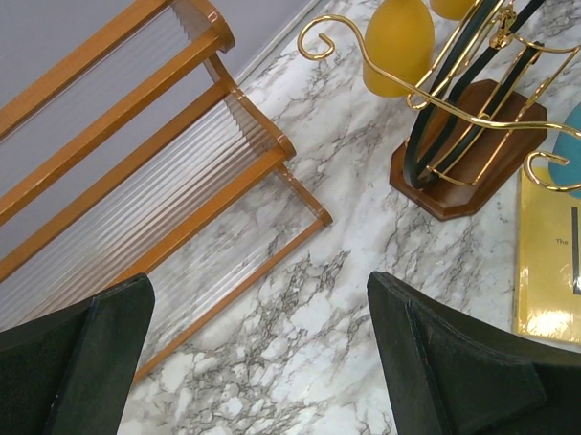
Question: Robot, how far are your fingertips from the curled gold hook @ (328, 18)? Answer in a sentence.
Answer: The gap between the jaw tips and the curled gold hook @ (328, 18) is about 27.6 cm.

